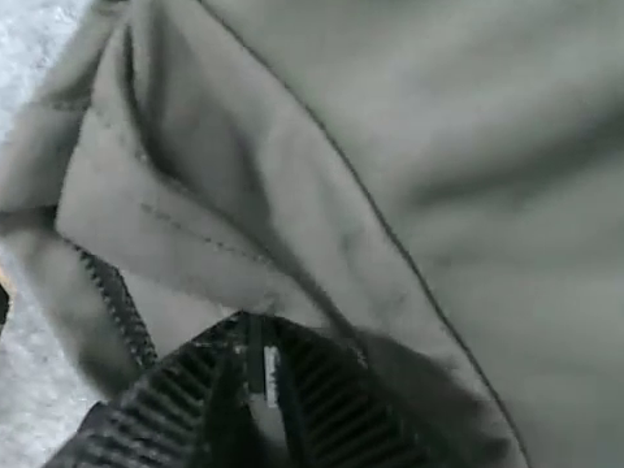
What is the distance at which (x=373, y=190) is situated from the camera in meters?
0.10

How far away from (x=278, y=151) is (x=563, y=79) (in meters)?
0.05

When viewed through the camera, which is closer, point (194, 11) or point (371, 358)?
point (194, 11)

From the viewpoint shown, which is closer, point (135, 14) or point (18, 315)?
point (135, 14)

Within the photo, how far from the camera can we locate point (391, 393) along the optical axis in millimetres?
103

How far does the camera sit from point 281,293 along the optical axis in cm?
12.0

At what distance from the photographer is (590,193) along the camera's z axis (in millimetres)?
96

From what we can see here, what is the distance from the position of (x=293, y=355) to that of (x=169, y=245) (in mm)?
33

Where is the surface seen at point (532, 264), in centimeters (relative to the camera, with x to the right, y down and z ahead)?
(3.8, 0.5, 10.4)

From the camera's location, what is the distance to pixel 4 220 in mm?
117

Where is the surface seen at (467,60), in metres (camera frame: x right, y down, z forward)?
(0.024, -0.027, 0.094)

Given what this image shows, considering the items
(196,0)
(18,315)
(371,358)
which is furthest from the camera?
(18,315)

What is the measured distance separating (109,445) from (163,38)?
0.07 m

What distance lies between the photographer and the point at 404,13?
9.4 cm

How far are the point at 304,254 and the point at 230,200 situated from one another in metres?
0.02

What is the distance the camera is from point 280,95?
10.4cm

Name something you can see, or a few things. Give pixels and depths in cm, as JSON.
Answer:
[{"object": "olive shirt", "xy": [475, 99], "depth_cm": 9.5}]

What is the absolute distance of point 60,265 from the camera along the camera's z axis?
124 mm
